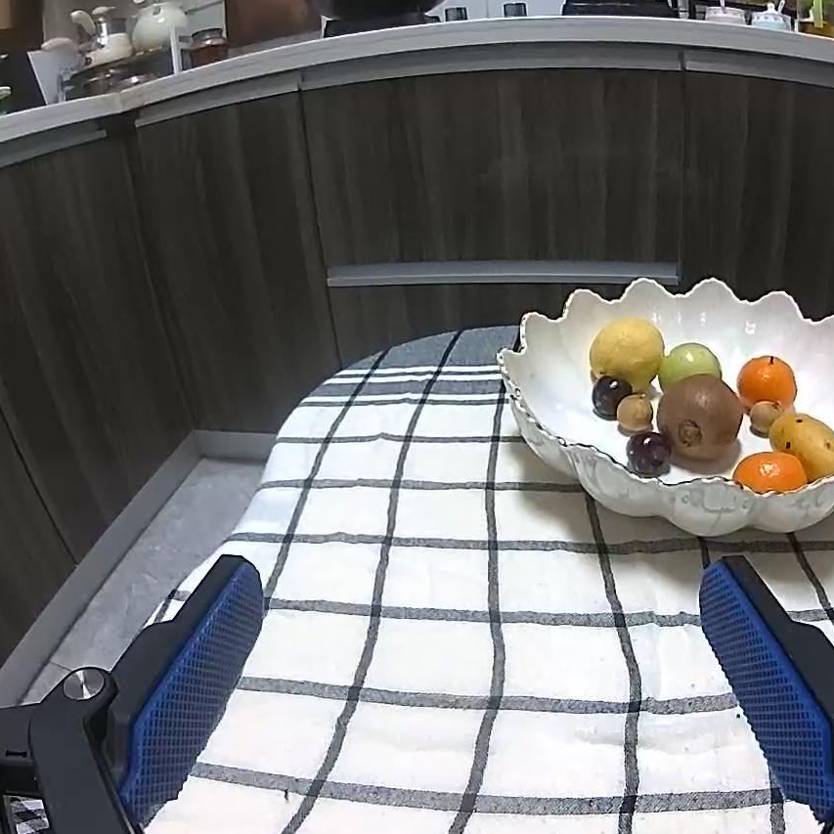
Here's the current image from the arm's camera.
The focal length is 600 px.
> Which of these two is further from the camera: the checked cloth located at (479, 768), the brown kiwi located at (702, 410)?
the brown kiwi
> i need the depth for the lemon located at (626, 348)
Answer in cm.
42.7cm
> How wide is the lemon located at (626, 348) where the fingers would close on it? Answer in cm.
5.3cm
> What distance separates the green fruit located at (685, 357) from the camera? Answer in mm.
413mm
